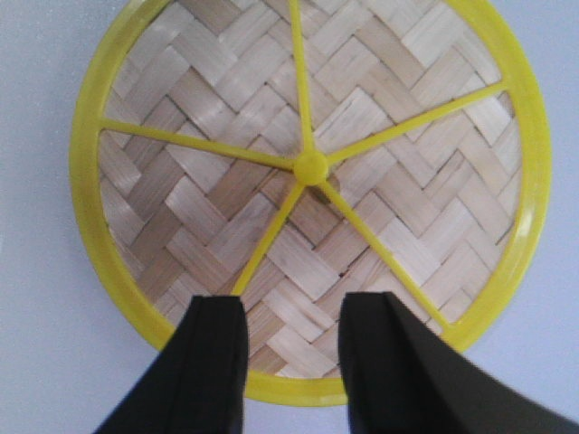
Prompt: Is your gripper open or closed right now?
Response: Open

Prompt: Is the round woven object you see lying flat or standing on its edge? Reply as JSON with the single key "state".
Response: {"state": "lying flat"}

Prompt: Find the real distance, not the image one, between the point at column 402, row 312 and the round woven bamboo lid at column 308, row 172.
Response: Approximately 91 mm.

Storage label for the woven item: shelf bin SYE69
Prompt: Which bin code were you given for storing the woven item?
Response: The woven item goes in bin SYE69.

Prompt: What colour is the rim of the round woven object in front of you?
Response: Yellow

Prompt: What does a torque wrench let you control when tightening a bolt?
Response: It lets you control how much turning force is applied to the bolt.

